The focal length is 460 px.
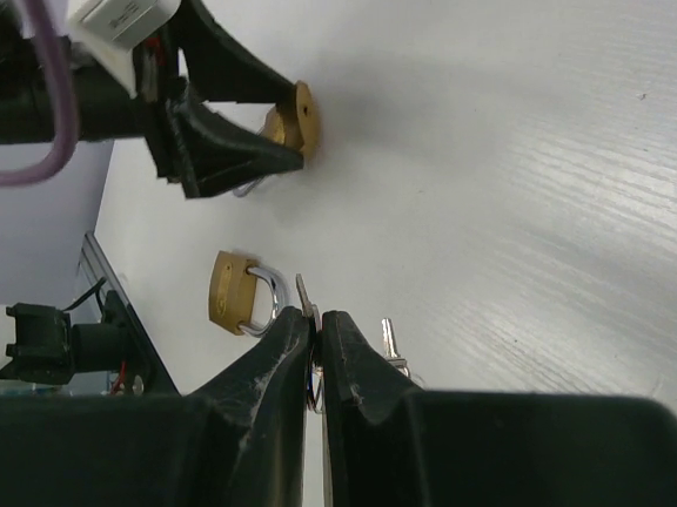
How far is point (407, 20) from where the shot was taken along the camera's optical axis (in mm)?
295

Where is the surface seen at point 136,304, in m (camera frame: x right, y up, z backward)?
(-0.266, -0.068, -0.598)

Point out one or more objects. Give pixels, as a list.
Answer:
- small silver key [307, 304]

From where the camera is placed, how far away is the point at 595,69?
0.21 m

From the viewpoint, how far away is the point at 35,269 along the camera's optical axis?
2.551 feet

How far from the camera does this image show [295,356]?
9.7cm

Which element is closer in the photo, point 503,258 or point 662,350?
point 662,350

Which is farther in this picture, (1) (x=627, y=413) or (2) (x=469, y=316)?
(2) (x=469, y=316)

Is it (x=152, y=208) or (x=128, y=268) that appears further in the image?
(x=128, y=268)

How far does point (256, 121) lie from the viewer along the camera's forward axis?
1.369ft

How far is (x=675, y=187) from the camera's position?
0.18 m

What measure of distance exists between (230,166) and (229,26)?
243 millimetres

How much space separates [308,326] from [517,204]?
154 mm

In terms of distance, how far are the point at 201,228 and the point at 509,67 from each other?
1.110ft

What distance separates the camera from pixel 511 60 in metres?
0.24

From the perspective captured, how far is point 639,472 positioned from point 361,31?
34.1 cm

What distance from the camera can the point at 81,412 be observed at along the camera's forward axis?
1.23 inches

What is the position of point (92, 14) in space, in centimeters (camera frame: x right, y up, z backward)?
(-10.6, 10.3, -19.5)
